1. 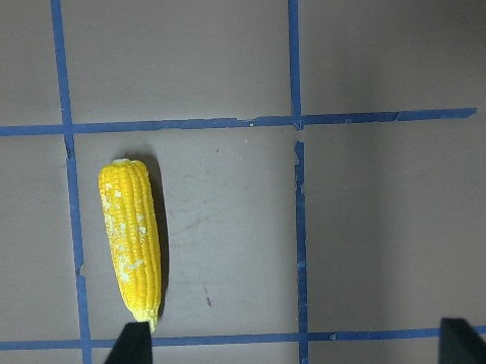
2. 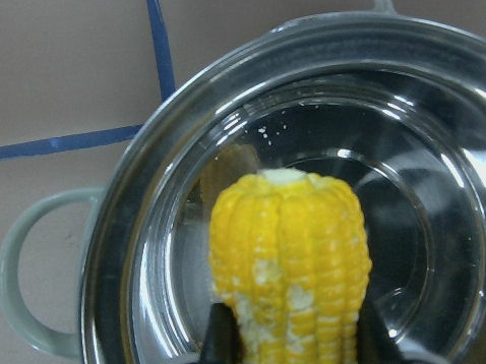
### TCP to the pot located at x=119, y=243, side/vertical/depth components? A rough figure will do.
Left by 7 centimetres, up by 2 centimetres, forward by 3 centimetres.

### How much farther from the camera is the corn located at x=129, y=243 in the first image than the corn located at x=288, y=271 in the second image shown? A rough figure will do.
32 centimetres.

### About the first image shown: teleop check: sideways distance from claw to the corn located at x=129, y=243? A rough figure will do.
Left by 14 centimetres.

